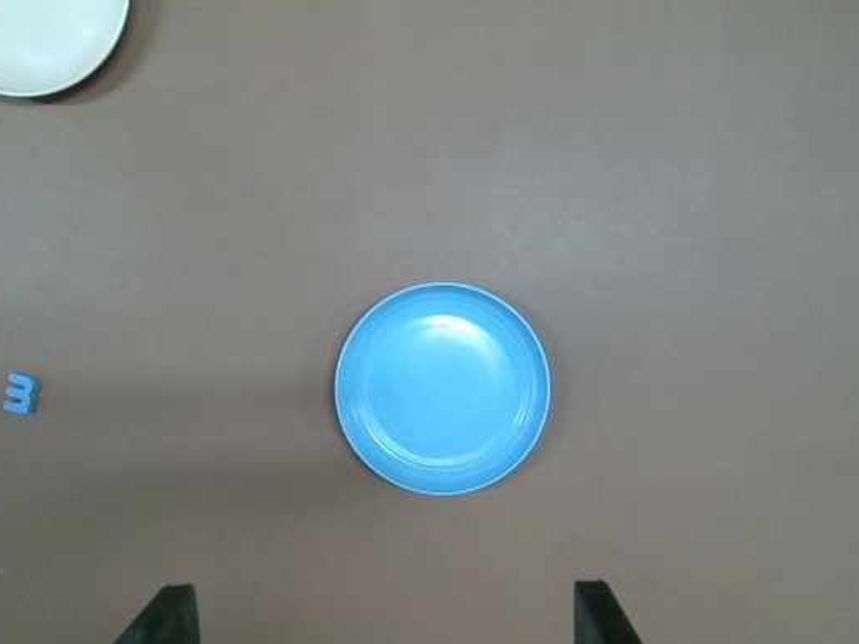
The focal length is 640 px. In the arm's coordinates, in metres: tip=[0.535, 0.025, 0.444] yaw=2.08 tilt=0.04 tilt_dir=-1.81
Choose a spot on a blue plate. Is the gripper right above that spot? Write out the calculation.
Blue plate: at (443, 380)
Where the gripper would land: (426, 380)
Error right in the picture ≈ 0.016 m
Error up in the picture ≈ 0.000 m
Picture right, in the arm's axes = (cos(yaw), sin(yaw)) = (cos(2.08), sin(2.08)) = (-0.487, 0.873)
Picture up, in the arm's axes = (-sin(yaw), cos(yaw)) = (-0.873, -0.487)
Move = error right * picture right + error up * picture up = 0.016 * (-0.487, 0.873) + 0.000 * (-0.873, -0.487) = (-0.008, 0.014) m
Target = tip + move = (0.535, 0.025) + (-0.008, 0.014) = (0.527, 0.039) m
Distance to move = sqrt((-0.008)^2 + 0.014^2) = 0.016 m
Lined up (within 0.02 m)? 0.016 < 0.02, so yes
